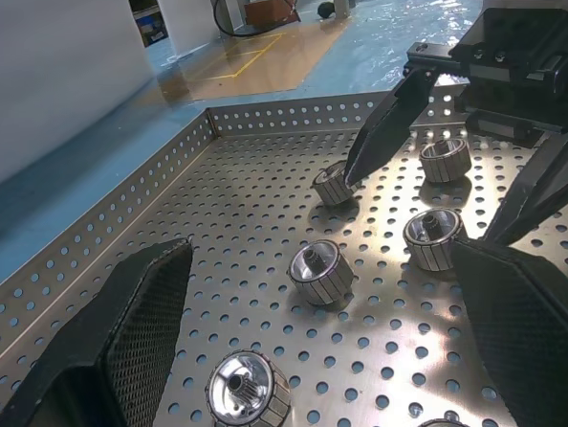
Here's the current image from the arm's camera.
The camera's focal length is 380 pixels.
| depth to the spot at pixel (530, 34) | 166 mm |
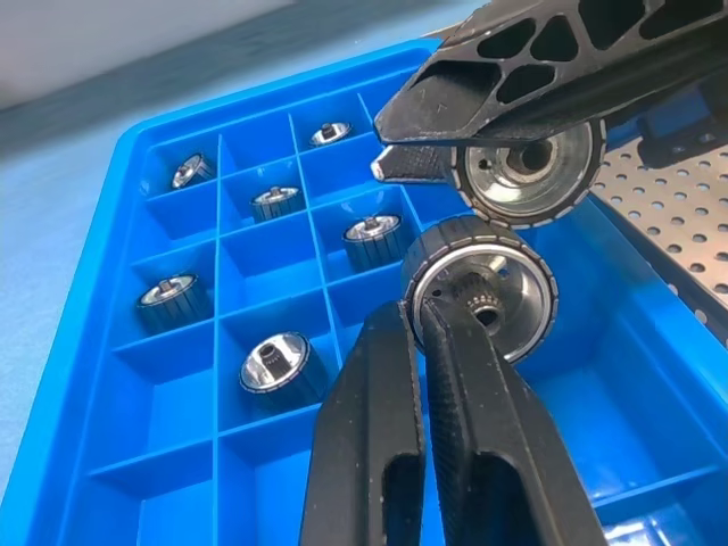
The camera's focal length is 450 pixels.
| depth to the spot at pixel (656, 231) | 254 mm |
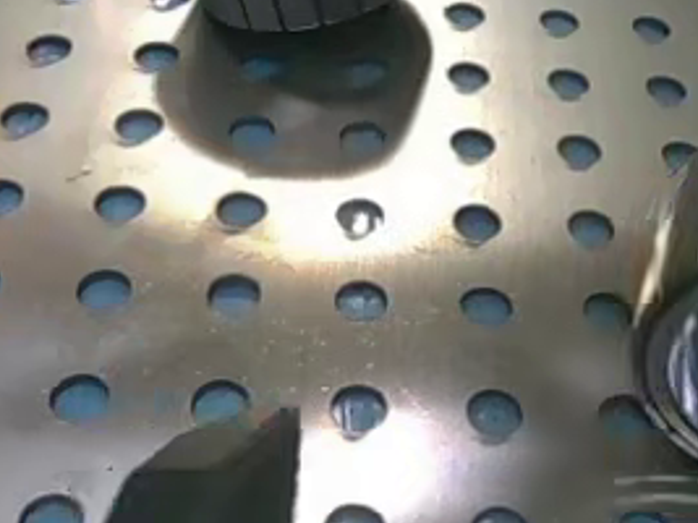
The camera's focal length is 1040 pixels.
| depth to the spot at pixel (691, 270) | 96 mm |
